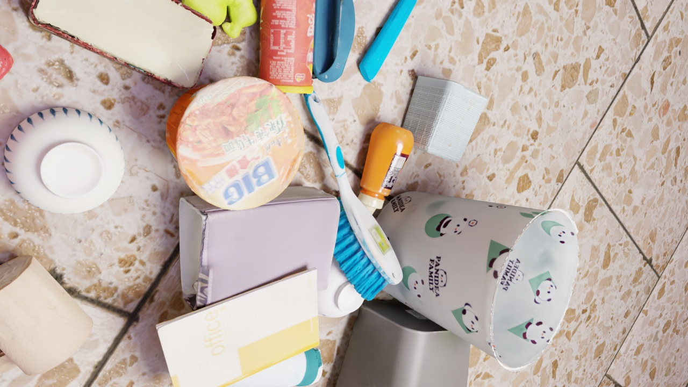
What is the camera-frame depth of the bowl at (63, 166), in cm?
52.8
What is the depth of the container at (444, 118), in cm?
78.4
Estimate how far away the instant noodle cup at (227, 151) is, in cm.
59.0
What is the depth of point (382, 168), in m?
0.728
